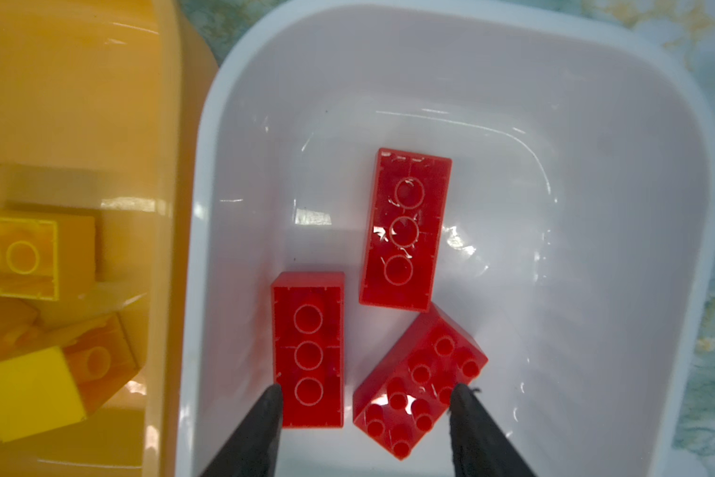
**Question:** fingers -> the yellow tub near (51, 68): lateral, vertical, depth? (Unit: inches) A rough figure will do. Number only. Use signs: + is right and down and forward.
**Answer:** -6, -3, +4

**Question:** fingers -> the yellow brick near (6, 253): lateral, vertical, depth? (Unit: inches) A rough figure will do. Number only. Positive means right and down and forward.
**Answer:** -6, -1, +2

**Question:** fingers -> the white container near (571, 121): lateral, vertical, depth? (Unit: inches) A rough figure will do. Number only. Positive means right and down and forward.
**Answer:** +3, -2, +3

